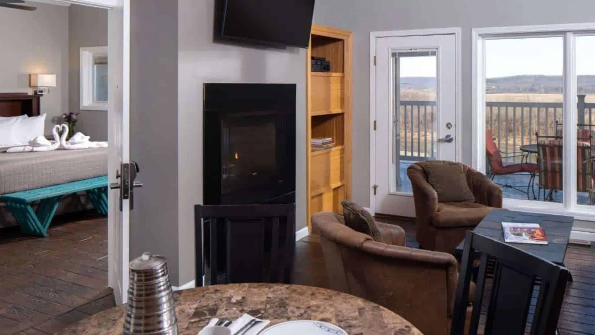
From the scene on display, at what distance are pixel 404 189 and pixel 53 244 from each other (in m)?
3.49

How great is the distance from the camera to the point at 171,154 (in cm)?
365

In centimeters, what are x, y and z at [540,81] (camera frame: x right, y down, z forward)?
(228, -81, 539)

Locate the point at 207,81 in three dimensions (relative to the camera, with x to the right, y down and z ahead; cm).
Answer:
(-61, -58, 388)

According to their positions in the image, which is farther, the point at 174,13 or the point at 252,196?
the point at 252,196

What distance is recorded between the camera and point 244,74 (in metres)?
4.31

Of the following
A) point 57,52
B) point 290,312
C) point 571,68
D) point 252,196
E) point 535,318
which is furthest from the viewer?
point 57,52

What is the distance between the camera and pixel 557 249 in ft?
10.7

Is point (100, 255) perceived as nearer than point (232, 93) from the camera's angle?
No

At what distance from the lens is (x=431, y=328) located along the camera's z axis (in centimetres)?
267

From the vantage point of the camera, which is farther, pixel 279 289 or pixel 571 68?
pixel 571 68

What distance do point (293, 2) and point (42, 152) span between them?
10.4 feet

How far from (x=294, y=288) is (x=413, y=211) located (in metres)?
4.37

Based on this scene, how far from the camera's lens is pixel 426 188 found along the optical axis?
15.5 feet

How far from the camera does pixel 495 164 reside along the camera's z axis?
5707 mm

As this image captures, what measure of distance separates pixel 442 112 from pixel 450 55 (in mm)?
564

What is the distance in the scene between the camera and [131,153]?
3758 mm

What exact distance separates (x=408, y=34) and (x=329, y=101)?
3.47 feet

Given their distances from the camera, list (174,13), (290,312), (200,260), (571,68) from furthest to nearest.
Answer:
(571,68), (174,13), (200,260), (290,312)

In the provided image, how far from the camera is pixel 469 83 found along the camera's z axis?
222 inches

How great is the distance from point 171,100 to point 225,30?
672 millimetres

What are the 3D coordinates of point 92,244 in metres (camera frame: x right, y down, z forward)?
(-1.83, 0.69, 5.15)

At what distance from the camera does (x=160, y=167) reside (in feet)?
12.1
